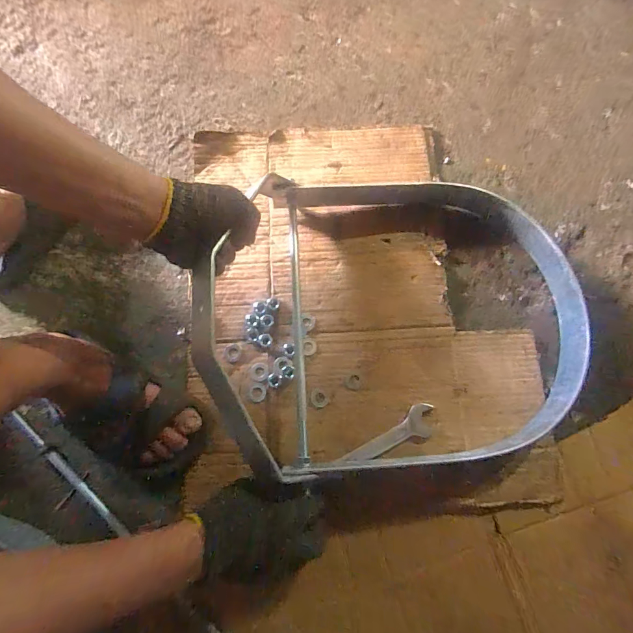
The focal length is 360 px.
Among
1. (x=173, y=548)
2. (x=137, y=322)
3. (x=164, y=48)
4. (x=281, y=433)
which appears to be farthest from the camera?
(x=164, y=48)

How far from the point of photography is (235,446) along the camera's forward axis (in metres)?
0.48

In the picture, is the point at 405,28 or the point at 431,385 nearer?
the point at 431,385

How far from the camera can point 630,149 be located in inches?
23.90

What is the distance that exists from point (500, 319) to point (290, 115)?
18.60 inches

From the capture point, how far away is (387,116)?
62.1 cm

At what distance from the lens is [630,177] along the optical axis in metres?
0.59

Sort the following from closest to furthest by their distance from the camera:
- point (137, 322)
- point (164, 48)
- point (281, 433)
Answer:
1. point (281, 433)
2. point (137, 322)
3. point (164, 48)

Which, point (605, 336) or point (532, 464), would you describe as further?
point (605, 336)

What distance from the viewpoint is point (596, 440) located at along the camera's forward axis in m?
0.48

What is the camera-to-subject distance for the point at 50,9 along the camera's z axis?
27.25 inches

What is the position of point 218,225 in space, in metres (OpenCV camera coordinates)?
(-0.109, -0.101, 0.403)

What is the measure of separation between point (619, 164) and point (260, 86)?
2.032ft

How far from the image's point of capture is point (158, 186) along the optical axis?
1.129ft

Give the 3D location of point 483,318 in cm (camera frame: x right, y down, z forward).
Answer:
(24.3, 0.3, 52.7)

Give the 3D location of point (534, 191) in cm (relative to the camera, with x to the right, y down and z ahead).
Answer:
(35.4, -20.3, 59.0)

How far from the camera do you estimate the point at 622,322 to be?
1.756 ft

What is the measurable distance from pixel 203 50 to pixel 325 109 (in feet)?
0.84

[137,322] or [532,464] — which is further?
[137,322]

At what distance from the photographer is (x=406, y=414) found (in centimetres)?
48.7

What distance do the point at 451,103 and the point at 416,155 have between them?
0.14 metres

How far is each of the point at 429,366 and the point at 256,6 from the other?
2.377 ft

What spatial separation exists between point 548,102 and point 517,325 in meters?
0.42
